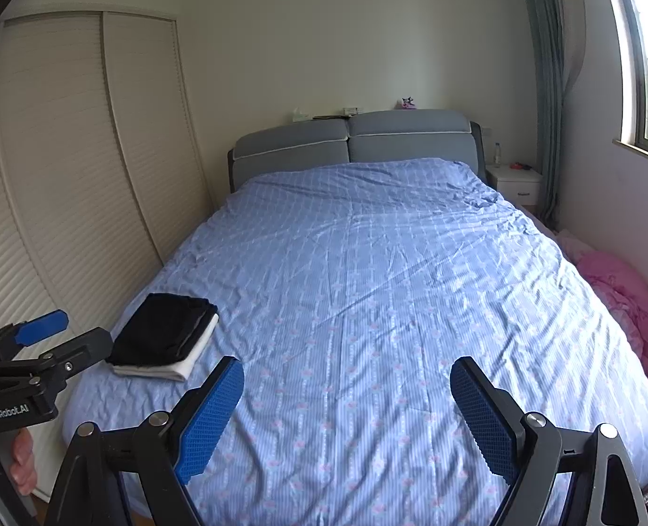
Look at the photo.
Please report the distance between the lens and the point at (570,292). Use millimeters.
It's roughly 636 mm from the lens.
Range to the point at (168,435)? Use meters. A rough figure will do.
The camera is 0.07 m from the point at (168,435).
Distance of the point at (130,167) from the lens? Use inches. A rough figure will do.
Looks like 62 in.
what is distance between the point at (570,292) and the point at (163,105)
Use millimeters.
Somewhere around 2764 mm.
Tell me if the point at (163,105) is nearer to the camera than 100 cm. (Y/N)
N
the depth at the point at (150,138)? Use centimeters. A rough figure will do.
Estimated at 175 cm.
